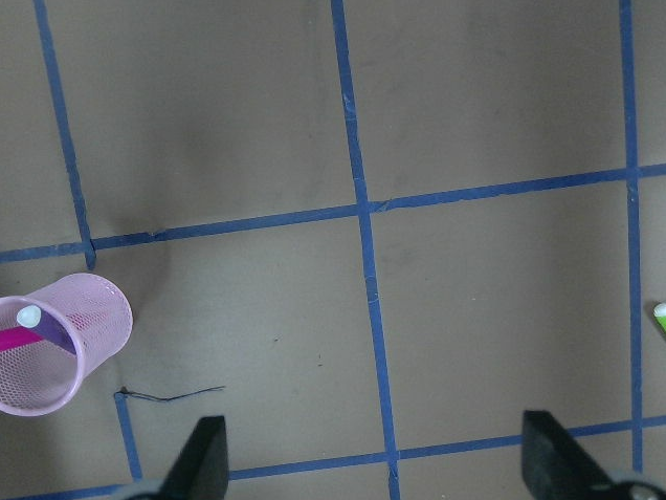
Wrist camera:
depth to the spot at pixel [155, 301] - 441 millimetres
the spot at pixel [49, 304]–the spot at pixel [45, 406] distance - 75 millimetres
measured depth of the spot at pixel [16, 364] - 389 millimetres
measured depth of the spot at pixel [49, 304] - 352 millimetres
distance from the spot at pixel [16, 364] to the spot at pixel [234, 396] - 180 millimetres
